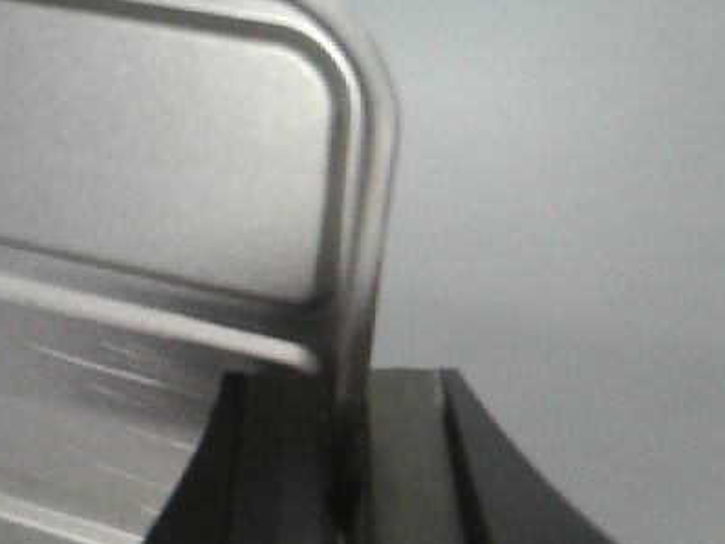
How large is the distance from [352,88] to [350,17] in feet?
0.036

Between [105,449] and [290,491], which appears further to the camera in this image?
[105,449]

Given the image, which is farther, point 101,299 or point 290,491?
point 101,299

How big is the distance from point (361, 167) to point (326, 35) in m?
0.018

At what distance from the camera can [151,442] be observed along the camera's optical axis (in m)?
0.136

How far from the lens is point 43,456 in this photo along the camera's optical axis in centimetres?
14.4

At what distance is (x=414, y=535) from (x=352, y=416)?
2.4cm

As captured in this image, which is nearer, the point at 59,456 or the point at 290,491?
the point at 290,491

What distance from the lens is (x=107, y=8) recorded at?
0.391 ft

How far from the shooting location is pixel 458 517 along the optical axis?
3.62 inches

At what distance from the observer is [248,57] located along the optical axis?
117 millimetres

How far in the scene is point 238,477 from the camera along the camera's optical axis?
0.310ft

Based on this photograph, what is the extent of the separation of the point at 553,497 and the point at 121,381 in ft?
0.226

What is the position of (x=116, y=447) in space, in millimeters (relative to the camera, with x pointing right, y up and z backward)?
(-37, -26, -139)

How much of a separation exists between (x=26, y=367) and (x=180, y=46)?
0.055 meters

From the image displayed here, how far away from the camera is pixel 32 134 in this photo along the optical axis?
0.413 ft

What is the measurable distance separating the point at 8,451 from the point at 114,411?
23 mm

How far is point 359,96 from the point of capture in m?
0.117

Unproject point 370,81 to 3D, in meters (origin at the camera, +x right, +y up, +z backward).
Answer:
(0.001, 0.025, -0.117)

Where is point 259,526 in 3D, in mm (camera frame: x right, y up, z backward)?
(-10, -24, -87)

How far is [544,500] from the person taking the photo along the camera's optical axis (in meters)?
0.088
